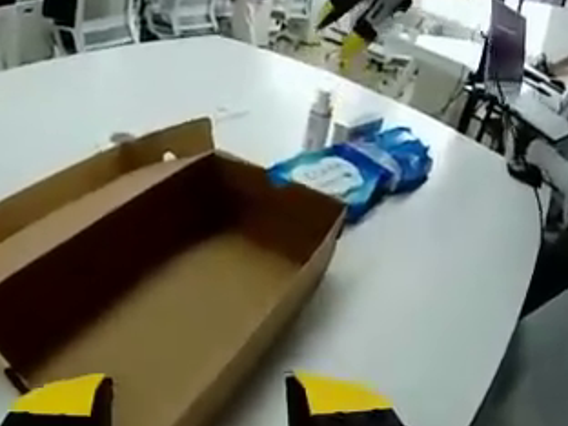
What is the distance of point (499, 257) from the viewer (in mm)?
493

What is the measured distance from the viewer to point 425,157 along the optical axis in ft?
1.952

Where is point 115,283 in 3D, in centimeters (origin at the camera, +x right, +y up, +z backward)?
(-15.2, -6.5, -32.4)

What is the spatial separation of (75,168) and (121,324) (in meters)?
0.214

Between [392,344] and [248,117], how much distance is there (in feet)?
1.617

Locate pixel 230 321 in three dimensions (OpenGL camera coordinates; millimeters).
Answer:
(-46, -97, -332)

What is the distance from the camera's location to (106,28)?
2.326 m

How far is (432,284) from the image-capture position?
426mm

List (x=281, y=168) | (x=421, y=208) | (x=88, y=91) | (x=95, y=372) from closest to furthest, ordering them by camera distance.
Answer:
1. (x=95, y=372)
2. (x=281, y=168)
3. (x=421, y=208)
4. (x=88, y=91)

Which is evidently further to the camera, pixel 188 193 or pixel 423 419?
pixel 188 193

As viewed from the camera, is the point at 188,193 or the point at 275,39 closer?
the point at 188,193

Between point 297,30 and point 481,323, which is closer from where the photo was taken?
point 481,323

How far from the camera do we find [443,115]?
230.0cm

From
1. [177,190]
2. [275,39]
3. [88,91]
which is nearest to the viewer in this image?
[177,190]

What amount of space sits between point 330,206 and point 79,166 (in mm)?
295

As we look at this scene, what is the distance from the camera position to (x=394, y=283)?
416 mm

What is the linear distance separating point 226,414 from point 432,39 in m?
3.055

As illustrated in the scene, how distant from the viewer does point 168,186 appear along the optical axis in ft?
1.135

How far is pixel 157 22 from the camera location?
2956mm

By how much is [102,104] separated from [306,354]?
59.7cm

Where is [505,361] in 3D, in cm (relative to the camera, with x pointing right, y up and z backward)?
(26.2, -16.4, -36.6)

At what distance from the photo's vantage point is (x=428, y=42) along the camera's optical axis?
2.368 metres

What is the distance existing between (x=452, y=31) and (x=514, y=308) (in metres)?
4.827
